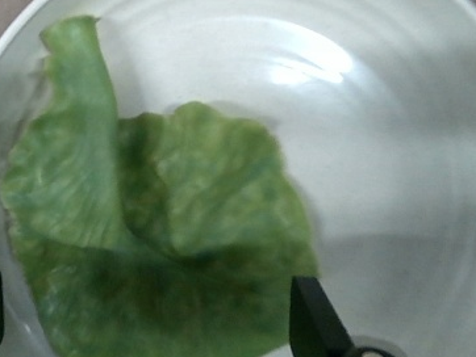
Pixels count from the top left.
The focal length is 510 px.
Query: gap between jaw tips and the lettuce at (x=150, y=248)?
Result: The lettuce at (x=150, y=248) is 1.7cm away.
